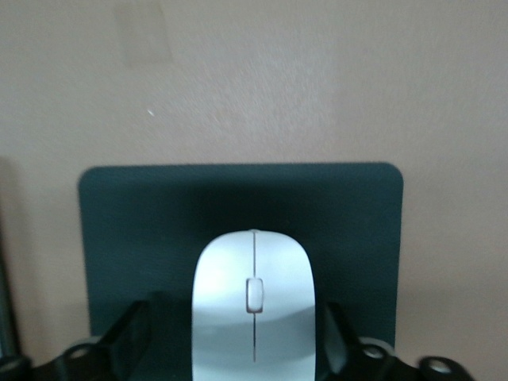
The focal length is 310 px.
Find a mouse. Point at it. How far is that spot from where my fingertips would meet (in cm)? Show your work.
Where the fingertips would meet: pixel (237, 310), depth ~ 16.4 cm
Mouse: pixel (252, 287), depth ~ 14.4 cm
Forward = object depth - fingertip depth = 14.4 - 16.4 = -2.0 cm
Right of the fingertips ~ 0.9 cm
Down from the fingertips ~ -1.8 cm
Straight-line distance = sqrt(forward**2 + right**2 + down**2) = sqrt((-2.0)**2 + 0.9**2 + (-1.8)**2) = 2.8 cm
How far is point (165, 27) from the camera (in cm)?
14.3
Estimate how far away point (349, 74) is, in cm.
14.8
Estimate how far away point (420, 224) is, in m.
0.159
